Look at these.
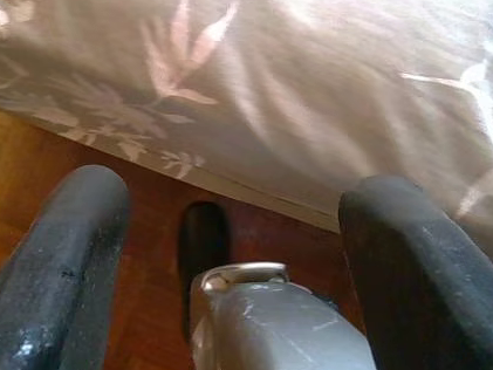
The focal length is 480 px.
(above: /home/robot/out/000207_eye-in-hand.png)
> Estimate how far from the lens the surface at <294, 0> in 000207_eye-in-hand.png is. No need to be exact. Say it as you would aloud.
Twenty-five centimetres.
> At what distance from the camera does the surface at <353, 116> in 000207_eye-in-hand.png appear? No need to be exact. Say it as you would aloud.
Twenty-seven centimetres.
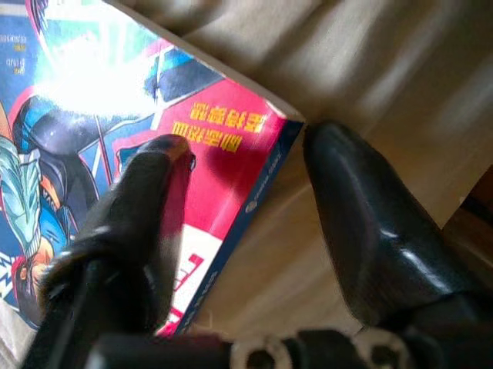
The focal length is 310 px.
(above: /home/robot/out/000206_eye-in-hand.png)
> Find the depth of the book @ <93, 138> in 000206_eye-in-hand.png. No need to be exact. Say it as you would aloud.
Thirteen centimetres.
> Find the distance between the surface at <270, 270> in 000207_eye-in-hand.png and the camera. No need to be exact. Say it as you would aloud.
Thirty-eight centimetres.
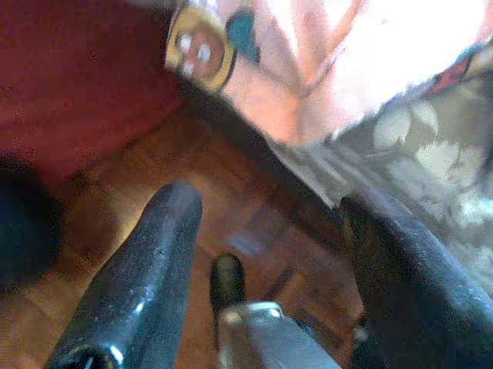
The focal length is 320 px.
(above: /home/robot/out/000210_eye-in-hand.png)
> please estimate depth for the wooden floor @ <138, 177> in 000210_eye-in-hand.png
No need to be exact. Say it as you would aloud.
Sixty-seven centimetres.
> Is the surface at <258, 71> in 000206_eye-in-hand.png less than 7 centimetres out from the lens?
No.
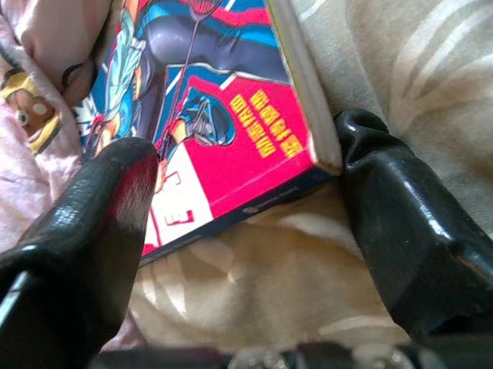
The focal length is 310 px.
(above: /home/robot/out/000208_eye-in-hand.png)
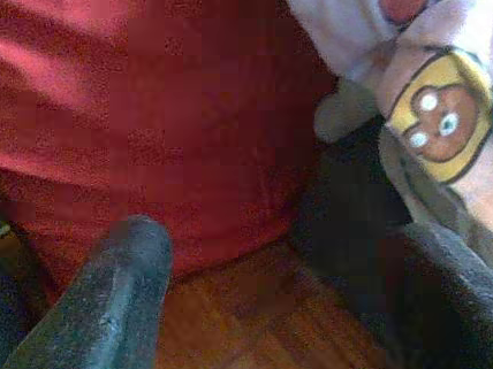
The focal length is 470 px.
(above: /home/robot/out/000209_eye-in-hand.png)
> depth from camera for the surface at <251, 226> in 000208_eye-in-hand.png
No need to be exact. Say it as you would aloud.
Eleven centimetres.
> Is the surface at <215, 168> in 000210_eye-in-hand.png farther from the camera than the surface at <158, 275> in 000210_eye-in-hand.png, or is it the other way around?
The surface at <215, 168> in 000210_eye-in-hand.png.
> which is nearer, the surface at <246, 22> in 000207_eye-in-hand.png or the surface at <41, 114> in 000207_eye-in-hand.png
The surface at <246, 22> in 000207_eye-in-hand.png.
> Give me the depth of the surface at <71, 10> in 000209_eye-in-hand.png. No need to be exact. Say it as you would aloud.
Thirty centimetres.
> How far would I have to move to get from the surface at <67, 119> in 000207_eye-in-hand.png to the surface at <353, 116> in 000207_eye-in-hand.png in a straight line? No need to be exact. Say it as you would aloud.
Twenty-three centimetres.
